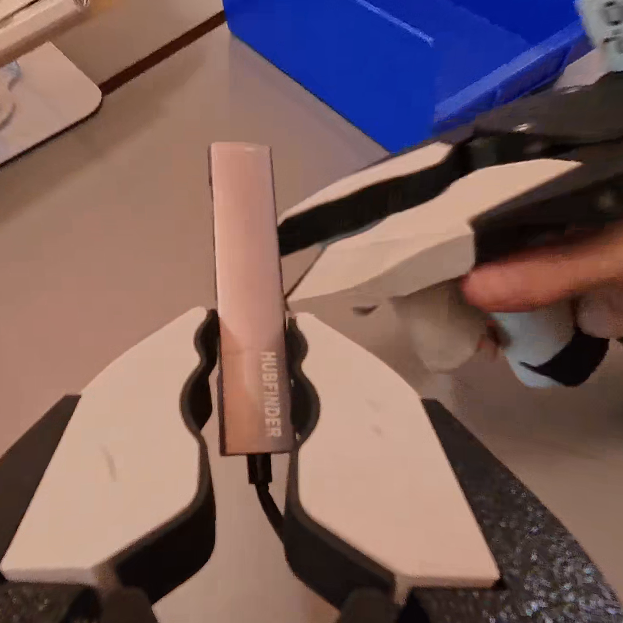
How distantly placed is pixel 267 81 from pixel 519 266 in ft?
1.24

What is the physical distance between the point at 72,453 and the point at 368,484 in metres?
0.05

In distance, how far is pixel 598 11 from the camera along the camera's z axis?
189 millimetres

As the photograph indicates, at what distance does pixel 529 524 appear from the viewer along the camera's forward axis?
71 mm

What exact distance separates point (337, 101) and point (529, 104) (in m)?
0.25

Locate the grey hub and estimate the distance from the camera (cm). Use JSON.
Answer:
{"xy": [244, 259], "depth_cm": 14.3}

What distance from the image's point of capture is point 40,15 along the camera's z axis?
32.6cm

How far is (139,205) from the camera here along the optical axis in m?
0.38

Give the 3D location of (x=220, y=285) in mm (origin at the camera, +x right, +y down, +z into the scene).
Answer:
(-28, -7, 138)

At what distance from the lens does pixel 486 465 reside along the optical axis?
81 millimetres

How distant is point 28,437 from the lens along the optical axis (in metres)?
0.07

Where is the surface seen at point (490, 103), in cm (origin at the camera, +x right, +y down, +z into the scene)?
(12.6, -14.9, 37.8)

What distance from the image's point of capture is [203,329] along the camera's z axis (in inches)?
4.58

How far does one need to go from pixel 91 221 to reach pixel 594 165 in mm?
342

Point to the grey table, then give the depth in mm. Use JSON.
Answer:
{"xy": [32, 294], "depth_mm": 330}

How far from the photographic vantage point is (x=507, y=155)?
0.19m
